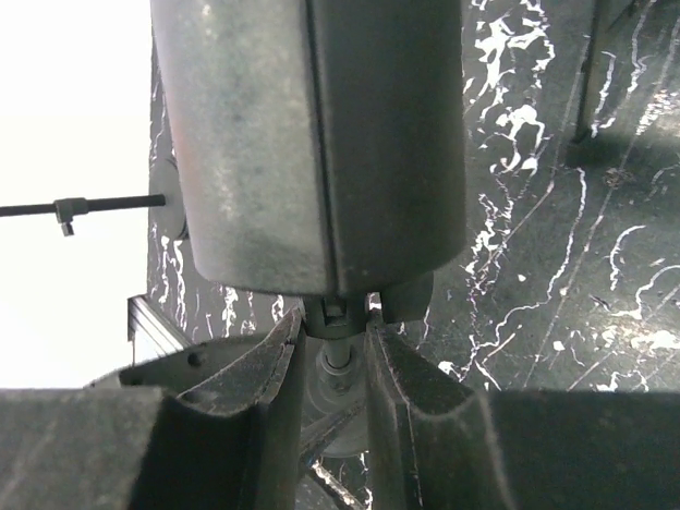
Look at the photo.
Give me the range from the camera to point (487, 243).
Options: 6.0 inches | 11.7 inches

11.7 inches

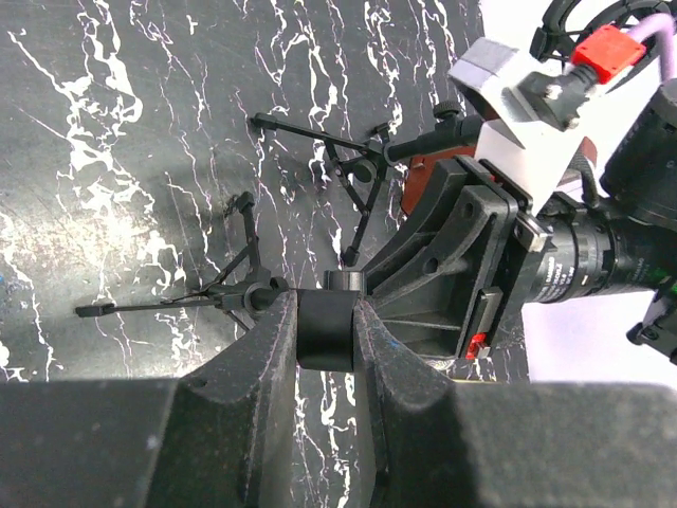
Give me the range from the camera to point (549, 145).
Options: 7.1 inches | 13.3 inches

7.1 inches

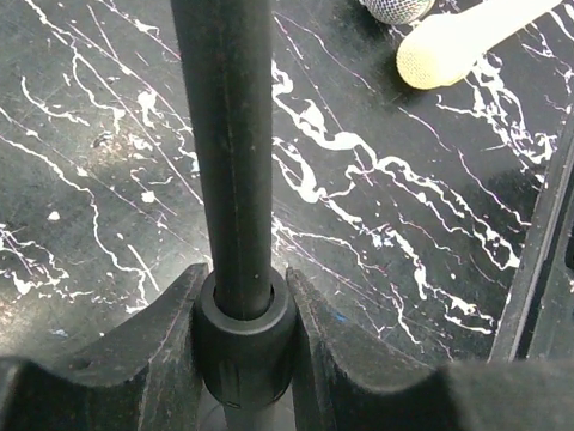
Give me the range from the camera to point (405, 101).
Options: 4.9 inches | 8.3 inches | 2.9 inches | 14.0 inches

14.0 inches

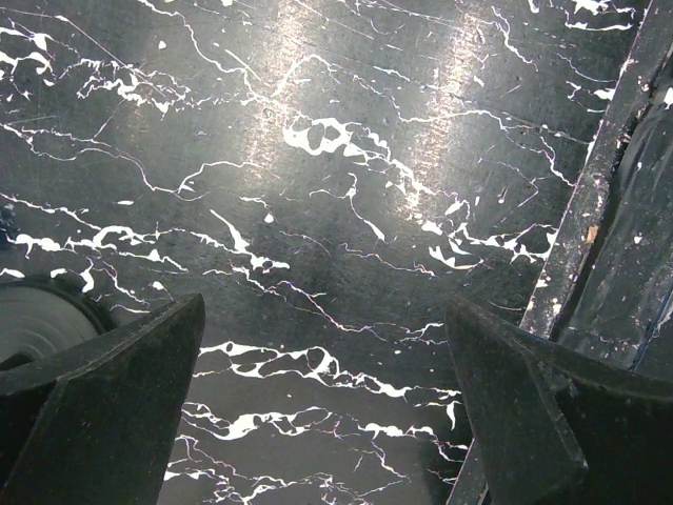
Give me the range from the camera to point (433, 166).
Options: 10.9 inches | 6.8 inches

10.9 inches

